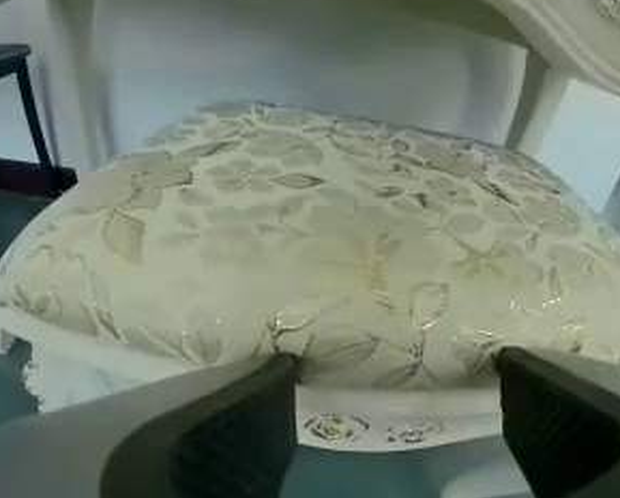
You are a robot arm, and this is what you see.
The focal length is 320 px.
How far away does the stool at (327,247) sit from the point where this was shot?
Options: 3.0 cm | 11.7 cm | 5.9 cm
11.7 cm
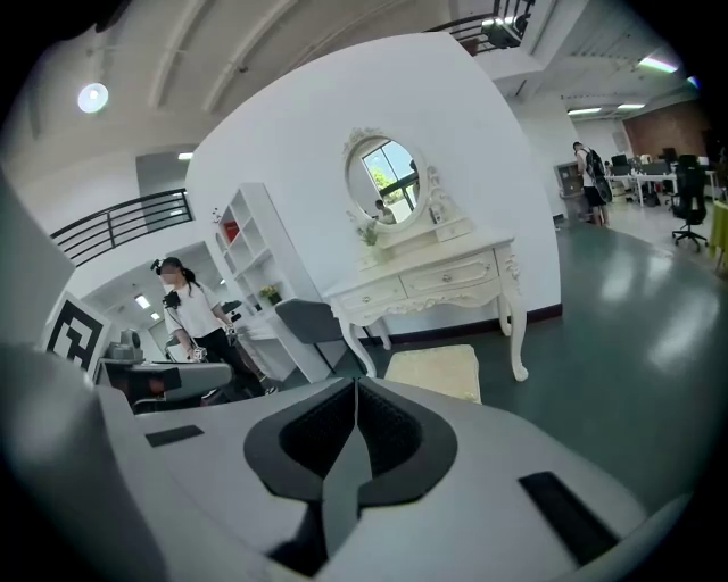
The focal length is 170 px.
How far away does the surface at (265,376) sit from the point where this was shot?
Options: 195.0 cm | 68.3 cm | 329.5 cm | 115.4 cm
195.0 cm
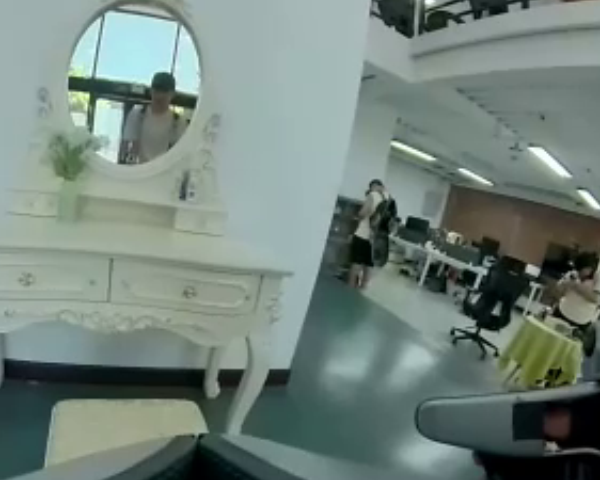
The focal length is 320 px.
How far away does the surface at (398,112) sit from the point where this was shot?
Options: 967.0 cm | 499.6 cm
499.6 cm
